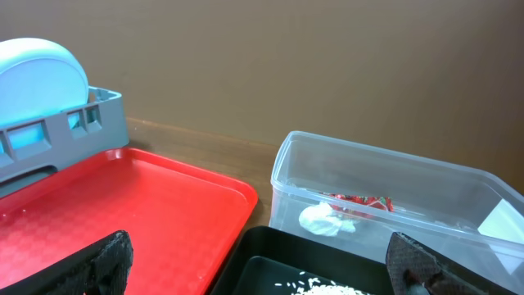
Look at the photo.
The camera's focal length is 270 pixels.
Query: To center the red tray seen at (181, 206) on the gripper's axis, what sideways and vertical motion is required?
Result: left: 11.7 cm, down: 17.1 cm
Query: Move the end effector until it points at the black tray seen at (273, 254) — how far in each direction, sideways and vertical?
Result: right: 1.6 cm, down: 18.2 cm
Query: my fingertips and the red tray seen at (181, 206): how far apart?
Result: approx. 32.2 cm
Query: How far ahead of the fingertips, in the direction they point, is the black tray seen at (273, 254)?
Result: approx. 16.8 cm
